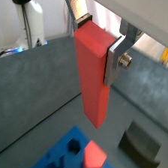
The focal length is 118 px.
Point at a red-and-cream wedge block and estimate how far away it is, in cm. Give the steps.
Position in the image: (92, 159)
Endpoints: (83, 158), (105, 160)
Span in the image = √((105 − 83)² + (160 − 158)²) = 22 px
Physical span ≈ 5.7 cm
Distance = focal length × physical span ÷ span in the image = 118 × 5.7 ÷ 22 = 30.6 cm
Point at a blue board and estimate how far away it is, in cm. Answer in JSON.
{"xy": [59, 157], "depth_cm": 28.1}
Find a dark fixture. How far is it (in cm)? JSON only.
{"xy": [141, 145], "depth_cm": 45.5}
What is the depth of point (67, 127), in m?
0.456
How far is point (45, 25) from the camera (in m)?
0.971
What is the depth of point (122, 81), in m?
0.645
